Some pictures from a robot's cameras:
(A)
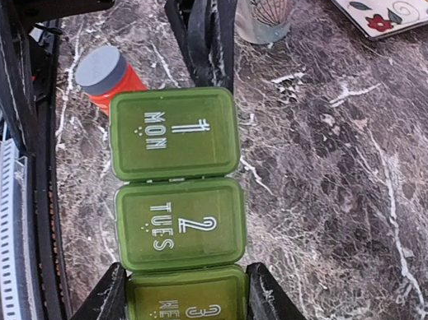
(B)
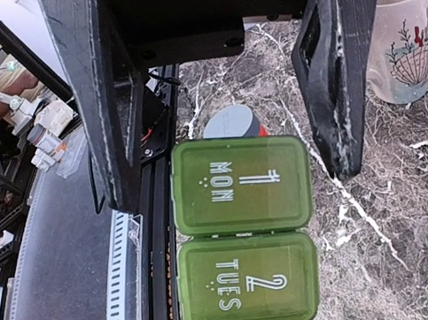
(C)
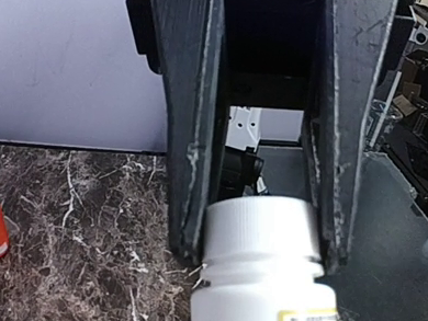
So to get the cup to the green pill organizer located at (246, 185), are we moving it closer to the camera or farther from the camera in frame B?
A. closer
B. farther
A.
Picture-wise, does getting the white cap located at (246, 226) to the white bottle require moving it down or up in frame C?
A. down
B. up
A.
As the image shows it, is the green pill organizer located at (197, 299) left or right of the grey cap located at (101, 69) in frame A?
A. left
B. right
B.
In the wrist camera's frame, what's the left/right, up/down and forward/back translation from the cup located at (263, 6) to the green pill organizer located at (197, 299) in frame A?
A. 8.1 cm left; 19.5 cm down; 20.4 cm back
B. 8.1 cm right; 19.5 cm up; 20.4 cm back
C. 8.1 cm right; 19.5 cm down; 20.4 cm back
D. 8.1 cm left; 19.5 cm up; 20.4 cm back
A.
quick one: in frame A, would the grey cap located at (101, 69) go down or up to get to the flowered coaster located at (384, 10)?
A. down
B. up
B.
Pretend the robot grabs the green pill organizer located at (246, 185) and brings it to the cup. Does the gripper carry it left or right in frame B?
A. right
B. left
A.
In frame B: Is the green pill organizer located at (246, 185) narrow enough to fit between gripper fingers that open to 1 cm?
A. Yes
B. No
B.
